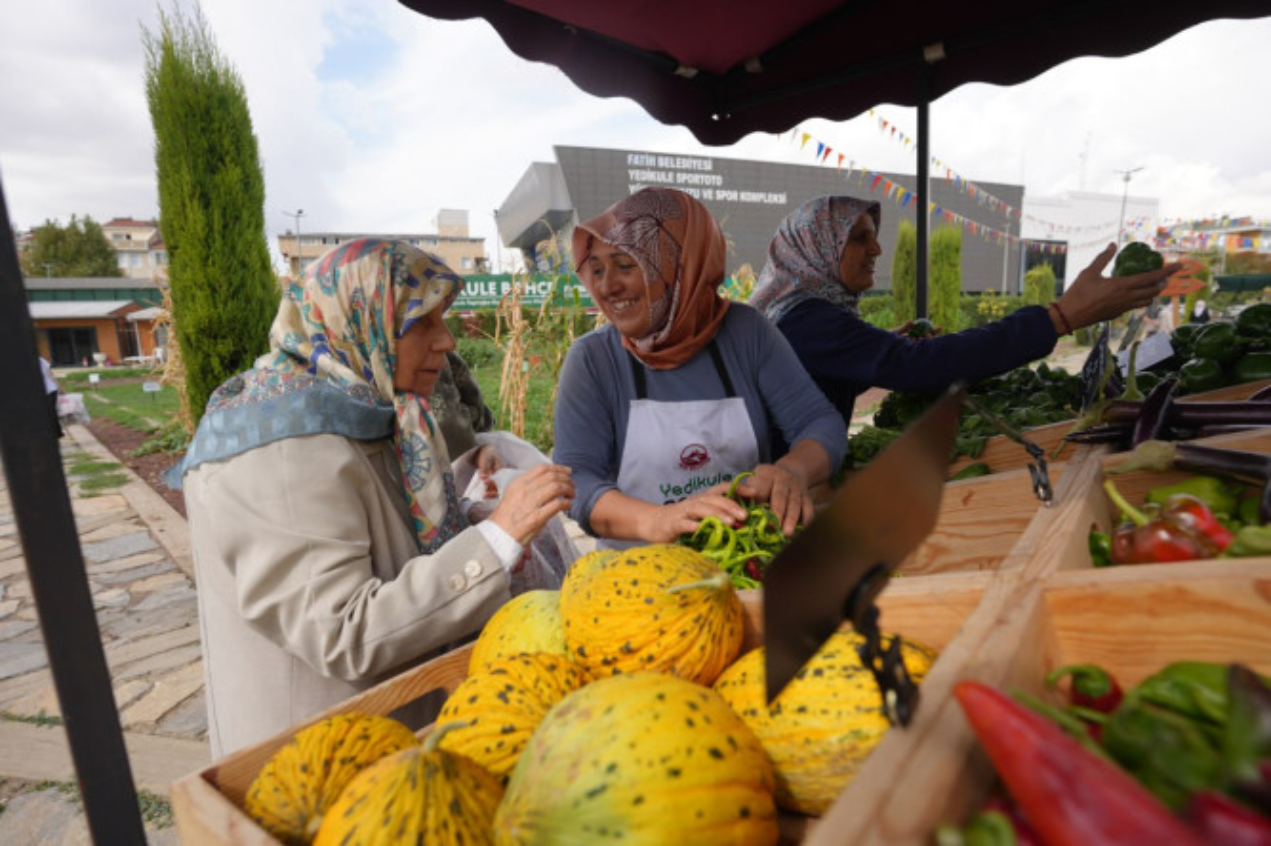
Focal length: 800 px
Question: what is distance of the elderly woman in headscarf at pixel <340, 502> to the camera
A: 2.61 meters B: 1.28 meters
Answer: B

